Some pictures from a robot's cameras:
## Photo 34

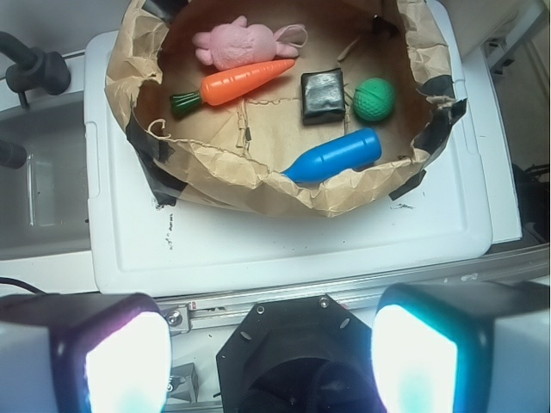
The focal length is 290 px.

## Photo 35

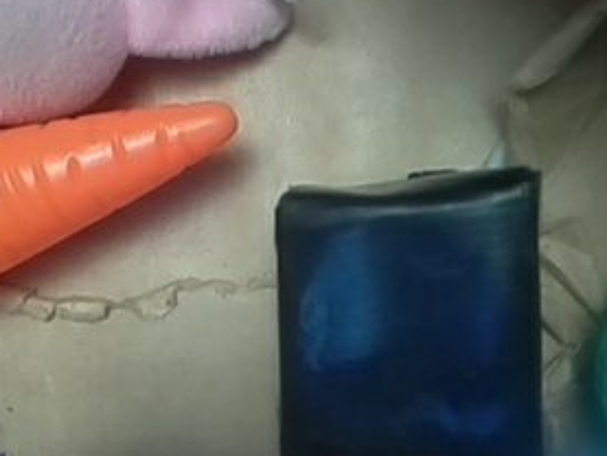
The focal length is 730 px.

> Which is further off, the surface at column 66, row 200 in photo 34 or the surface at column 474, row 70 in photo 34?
The surface at column 66, row 200 in photo 34.
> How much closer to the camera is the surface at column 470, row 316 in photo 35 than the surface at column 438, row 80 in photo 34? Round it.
7 cm.
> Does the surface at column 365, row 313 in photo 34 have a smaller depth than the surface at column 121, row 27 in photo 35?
No.
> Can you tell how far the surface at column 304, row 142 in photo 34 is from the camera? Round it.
30 cm.
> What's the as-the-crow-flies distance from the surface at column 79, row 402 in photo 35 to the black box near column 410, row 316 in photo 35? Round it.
7 cm.
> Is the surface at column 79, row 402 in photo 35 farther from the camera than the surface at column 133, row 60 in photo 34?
No.
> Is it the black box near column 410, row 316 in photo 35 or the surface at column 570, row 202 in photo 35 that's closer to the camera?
The black box near column 410, row 316 in photo 35.
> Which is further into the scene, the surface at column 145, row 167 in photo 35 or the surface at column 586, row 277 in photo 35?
The surface at column 586, row 277 in photo 35.
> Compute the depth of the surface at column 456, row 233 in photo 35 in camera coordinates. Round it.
11 cm.
